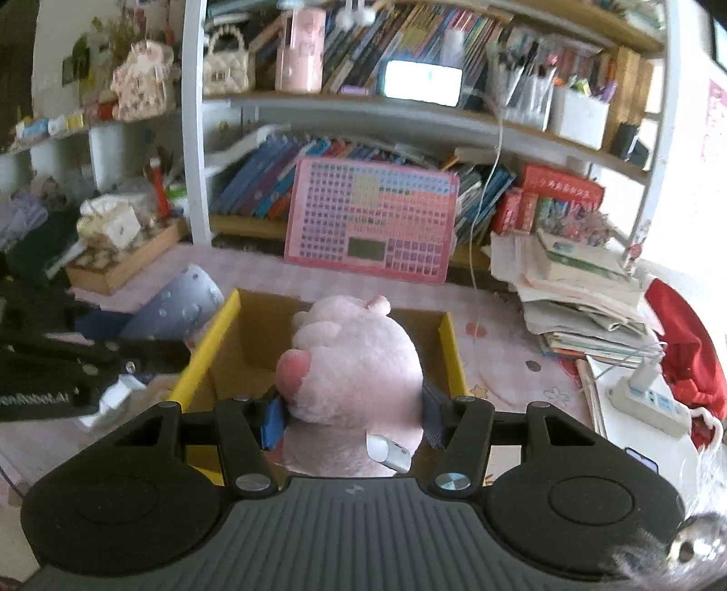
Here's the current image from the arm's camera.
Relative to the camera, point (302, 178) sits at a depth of 25 in.
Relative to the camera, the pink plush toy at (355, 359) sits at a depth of 4 in.
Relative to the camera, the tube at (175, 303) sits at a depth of 6 in.
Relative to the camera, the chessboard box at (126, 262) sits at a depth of 22 in.
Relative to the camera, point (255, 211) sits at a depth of 29 in.
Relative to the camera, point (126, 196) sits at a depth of 25 in.
